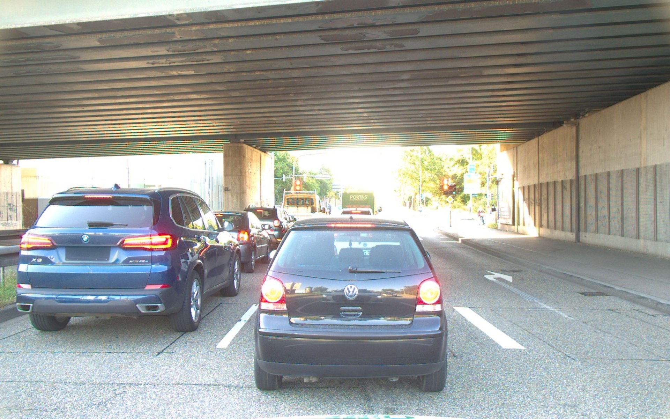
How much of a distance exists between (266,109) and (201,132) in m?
7.63

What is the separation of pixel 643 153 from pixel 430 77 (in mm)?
6589

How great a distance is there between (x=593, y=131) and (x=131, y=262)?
18.3m

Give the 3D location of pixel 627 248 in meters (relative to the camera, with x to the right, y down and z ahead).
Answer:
(8.93, 1.26, 17.50)

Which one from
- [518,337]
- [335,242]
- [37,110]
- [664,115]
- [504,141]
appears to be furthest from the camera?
[504,141]

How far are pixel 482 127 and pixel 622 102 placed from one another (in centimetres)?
1066

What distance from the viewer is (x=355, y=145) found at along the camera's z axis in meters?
35.5

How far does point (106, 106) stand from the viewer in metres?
20.3

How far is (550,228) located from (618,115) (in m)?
8.22

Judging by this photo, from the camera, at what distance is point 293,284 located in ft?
14.4

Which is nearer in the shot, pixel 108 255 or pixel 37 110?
pixel 108 255

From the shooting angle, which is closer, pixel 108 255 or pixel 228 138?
pixel 108 255

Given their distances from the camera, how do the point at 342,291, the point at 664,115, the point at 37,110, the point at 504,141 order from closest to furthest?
the point at 342,291 < the point at 664,115 < the point at 37,110 < the point at 504,141

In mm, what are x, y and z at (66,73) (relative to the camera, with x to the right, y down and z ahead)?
(-7308, -3375, 15030)

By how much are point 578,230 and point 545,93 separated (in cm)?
556

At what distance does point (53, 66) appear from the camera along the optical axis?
14649 mm

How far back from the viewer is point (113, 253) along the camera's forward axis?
6129mm

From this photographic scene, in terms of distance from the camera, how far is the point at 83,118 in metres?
22.8

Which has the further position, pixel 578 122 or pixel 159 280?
pixel 578 122

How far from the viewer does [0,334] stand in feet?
22.5

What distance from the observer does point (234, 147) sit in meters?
30.1

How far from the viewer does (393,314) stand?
4.35 meters

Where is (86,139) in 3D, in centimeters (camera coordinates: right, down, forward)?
(-1340, -337, 2968)
